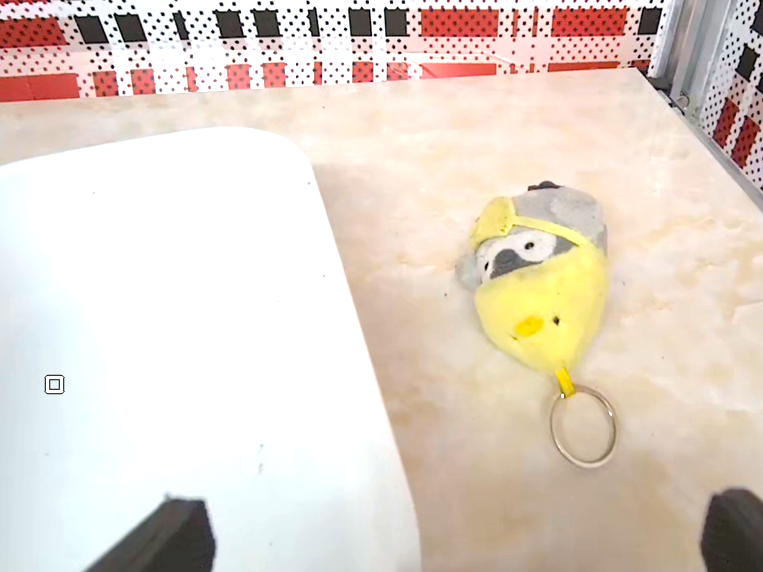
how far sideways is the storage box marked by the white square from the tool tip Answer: left by 17.6 cm
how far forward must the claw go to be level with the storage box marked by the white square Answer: 11.9 cm
